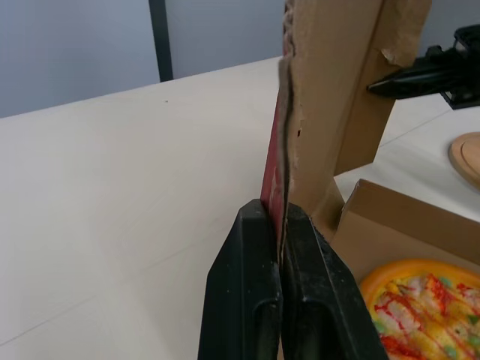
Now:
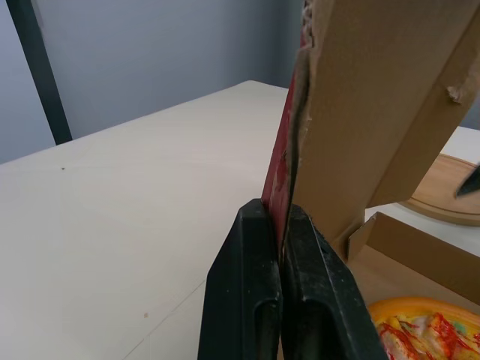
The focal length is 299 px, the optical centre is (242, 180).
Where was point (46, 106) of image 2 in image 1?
[157, 46]
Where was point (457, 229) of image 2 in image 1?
out of view
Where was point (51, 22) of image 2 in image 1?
out of view
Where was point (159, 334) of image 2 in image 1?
[220, 225]
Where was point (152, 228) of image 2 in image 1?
[228, 154]
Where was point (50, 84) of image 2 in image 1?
[163, 27]
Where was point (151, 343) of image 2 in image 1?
[214, 229]
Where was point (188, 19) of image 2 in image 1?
out of view
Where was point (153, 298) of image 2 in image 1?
[220, 202]
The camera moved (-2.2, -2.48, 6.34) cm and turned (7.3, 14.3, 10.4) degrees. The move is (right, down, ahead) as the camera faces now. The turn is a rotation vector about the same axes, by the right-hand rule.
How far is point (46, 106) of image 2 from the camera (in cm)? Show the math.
In image 1: (157, 46)
Lens distortion: small
Corrected for the turn = (157, 46) rotated by (-7.3, -14.3, -10.4) degrees = (53, 102)
Parallax in x = 53 - 46 = 7 px, too small to triangulate
Depth: about 64.3 cm
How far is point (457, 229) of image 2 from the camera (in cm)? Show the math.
In image 1: out of view, so can't triangulate
Depth: about 36.2 cm
